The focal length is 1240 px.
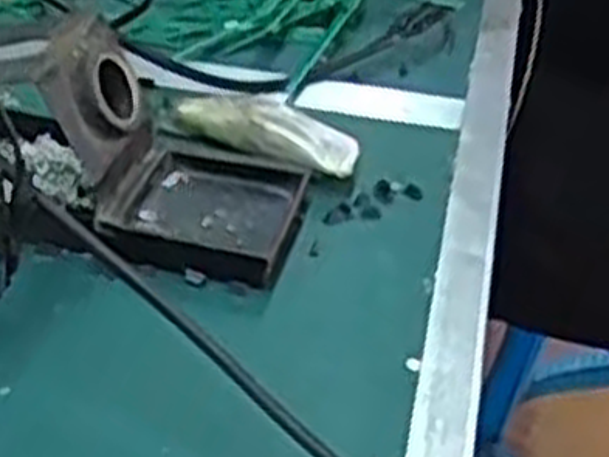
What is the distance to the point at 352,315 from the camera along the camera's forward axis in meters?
0.464

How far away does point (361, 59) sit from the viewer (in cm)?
62.5

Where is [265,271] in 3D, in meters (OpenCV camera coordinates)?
(-0.015, 0.016, 0.468)

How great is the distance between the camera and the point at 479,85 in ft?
2.043

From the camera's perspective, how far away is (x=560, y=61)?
0.986m

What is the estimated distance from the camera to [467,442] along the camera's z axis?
1.345 feet

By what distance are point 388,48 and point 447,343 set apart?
227 mm

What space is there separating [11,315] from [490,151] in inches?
9.30

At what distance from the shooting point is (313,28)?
2.157 feet

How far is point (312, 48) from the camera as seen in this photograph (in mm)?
645

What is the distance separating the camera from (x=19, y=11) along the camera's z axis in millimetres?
663

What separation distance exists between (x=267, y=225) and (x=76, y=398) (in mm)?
119

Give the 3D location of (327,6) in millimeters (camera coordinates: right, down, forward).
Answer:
(12, -117, 654)

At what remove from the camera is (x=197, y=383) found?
0.416 metres

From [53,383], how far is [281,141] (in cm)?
16.2

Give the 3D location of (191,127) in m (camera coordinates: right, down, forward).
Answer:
(-0.052, -0.046, 0.556)
